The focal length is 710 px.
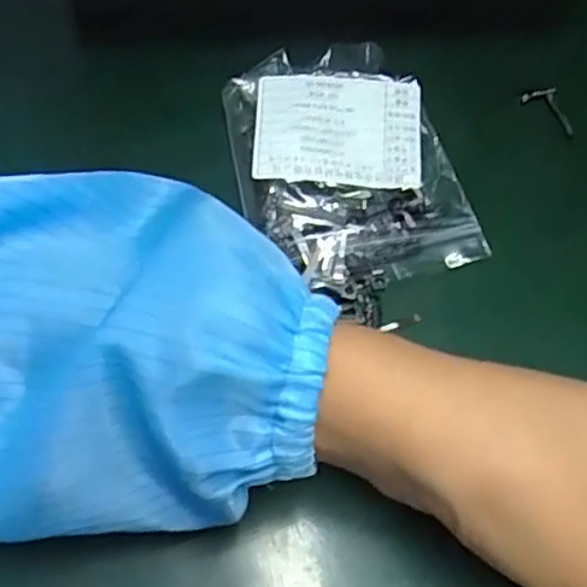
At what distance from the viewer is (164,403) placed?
18.5 cm

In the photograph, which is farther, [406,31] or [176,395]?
[406,31]

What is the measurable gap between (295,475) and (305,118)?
154 millimetres

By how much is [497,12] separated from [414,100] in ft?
0.404

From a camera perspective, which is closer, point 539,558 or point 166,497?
point 539,558

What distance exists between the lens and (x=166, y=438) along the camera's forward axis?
0.188 m

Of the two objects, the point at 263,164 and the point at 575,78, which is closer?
the point at 263,164

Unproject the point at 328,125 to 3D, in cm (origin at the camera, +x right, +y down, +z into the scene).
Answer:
(1.5, -7.1, 30.1)

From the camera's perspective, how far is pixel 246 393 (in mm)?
187

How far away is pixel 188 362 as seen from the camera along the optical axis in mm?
181

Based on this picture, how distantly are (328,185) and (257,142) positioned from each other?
3.4 centimetres

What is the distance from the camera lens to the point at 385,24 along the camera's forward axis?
382 millimetres

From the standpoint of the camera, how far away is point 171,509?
0.218 metres

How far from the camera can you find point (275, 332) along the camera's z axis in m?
0.190

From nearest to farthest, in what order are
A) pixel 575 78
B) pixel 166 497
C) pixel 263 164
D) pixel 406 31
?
pixel 166 497 < pixel 263 164 < pixel 406 31 < pixel 575 78

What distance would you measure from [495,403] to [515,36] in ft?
0.948

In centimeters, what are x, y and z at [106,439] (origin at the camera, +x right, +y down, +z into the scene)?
(-5.2, 4.1, 19.8)

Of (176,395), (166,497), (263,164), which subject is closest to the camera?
(176,395)

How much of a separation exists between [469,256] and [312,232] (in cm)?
6.8

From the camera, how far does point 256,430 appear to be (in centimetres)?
19.6

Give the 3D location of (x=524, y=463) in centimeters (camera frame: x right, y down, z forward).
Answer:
(6.0, 4.4, 18.5)

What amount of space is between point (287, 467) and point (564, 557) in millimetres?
76

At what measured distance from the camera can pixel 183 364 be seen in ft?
0.595
